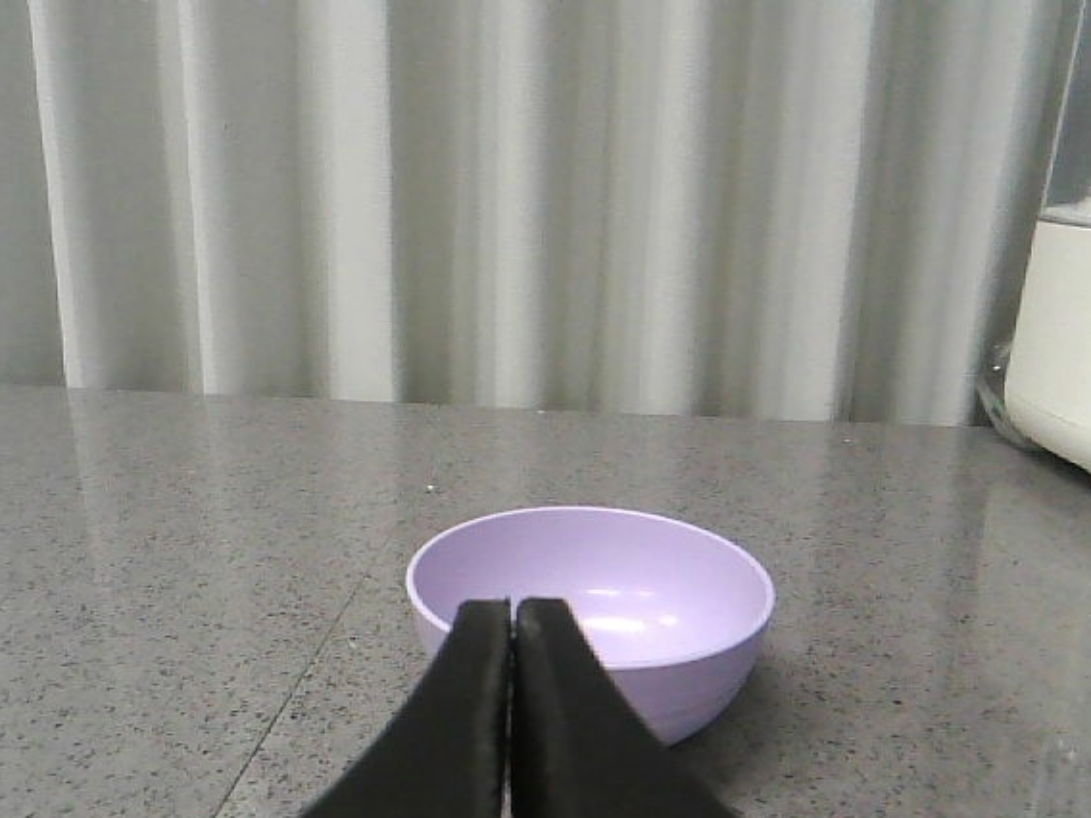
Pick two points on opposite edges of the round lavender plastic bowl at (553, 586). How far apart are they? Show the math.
Real size ≈ 13.2 cm
Endpoints: (430, 540), (754, 662)
Size in pixels = sqrt((754 - 430)^2 + (662 - 540)^2) = 346 px
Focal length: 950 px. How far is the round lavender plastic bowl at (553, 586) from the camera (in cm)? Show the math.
Distance from the camera = focal length * real size / size in pixels = 950 * 13.2 / 346 = 36.2 cm
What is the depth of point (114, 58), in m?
0.78
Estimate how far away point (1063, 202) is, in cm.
66.5
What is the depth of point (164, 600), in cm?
45.0
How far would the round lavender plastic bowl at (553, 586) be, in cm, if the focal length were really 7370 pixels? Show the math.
Distance from the camera = focal length * real size / size in pixels = 7370 * 13.2 / 346 = 281.2 cm
